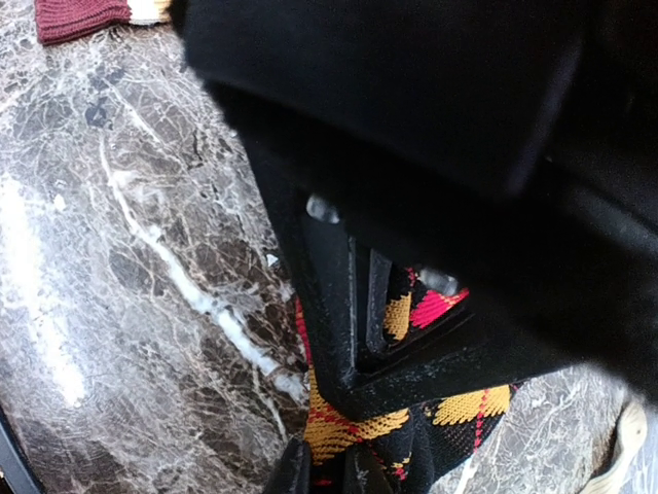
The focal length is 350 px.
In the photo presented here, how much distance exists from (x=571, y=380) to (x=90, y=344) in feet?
0.820

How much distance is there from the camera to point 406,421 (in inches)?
3.49

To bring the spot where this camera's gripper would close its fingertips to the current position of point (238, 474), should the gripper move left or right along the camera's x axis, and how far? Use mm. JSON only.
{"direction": "left", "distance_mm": 25}

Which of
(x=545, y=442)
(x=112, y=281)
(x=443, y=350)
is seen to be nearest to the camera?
(x=443, y=350)

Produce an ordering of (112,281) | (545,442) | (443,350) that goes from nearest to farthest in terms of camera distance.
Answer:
(443,350), (112,281), (545,442)

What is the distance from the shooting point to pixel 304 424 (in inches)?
4.02

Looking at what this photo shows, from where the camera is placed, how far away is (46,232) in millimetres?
79

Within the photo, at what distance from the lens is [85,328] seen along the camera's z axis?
0.080 meters

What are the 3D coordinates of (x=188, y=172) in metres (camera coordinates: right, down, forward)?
(-0.040, -0.022, 0.100)

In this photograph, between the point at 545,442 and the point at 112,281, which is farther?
the point at 545,442

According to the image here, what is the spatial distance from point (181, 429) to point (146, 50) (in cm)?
12.2

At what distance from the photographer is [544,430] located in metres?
0.156

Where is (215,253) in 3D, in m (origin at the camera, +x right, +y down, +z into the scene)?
(-0.030, 0.002, 0.100)

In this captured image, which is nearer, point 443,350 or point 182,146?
point 443,350

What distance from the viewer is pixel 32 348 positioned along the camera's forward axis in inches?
2.84

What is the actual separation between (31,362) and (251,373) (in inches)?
2.59

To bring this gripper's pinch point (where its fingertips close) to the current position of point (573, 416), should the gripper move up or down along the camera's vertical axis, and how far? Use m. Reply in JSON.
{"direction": "down", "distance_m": 0.061}

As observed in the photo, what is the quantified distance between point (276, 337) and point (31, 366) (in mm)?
75

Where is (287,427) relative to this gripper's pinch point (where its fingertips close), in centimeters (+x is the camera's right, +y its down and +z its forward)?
(-1.0, 0.4, 0.6)

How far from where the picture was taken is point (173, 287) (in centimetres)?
9.3

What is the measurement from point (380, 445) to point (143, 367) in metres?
0.069

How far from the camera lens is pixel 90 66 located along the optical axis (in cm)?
9.0

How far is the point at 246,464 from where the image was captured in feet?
0.301

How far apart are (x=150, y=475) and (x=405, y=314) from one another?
0.091 meters

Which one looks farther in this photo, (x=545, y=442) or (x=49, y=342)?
(x=545, y=442)

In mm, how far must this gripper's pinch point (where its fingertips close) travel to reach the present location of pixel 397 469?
27

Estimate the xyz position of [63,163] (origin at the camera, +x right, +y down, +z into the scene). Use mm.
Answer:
(-76, -25, 83)
